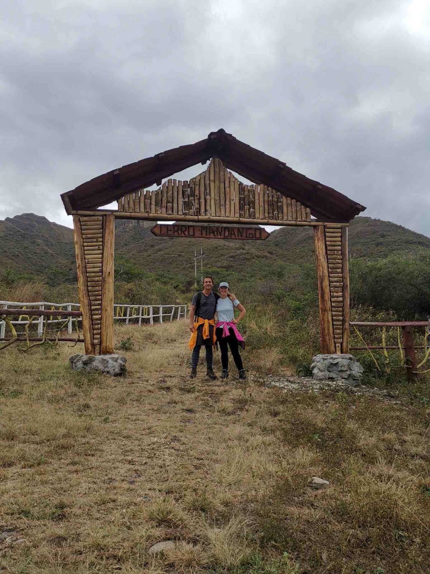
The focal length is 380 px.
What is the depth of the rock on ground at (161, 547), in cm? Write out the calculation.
Endpoints: (148, 551), (174, 542)
Actual size ≈ 15.2 cm
Size in pixels = sqrt((174 - 148)^2 + (551 - 542)^2) = 28 px
Distance from the camera = focal length * actual size / size in pixels = 380 * 15.2 / 28 = 206.3 cm
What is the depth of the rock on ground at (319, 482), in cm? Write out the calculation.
Endpoints: (310, 480), (328, 486)
Actual size ≈ 14.4 cm
Size in pixels = sqrt((328 - 310)^2 + (486 - 480)^2) = 19 px
Distance from the camera = focal length * actual size / size in pixels = 380 * 14.4 / 19 = 288.0 cm
